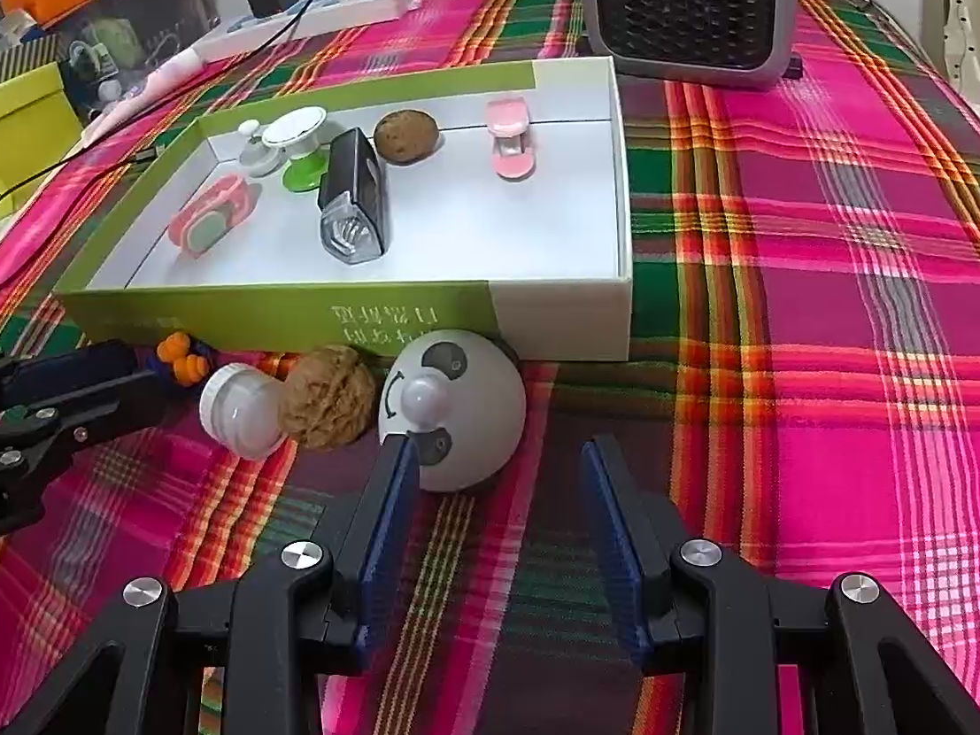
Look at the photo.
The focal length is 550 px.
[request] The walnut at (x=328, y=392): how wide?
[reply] 2.7 cm.
